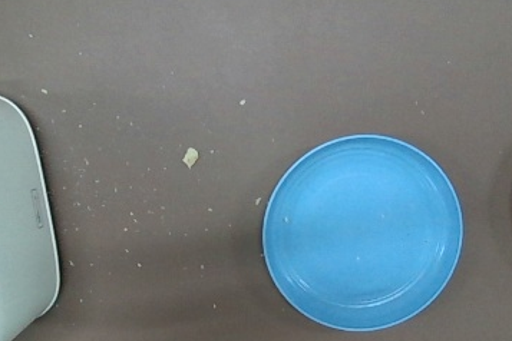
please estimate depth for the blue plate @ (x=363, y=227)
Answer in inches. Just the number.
22.3
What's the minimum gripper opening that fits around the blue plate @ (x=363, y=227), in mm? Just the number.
198
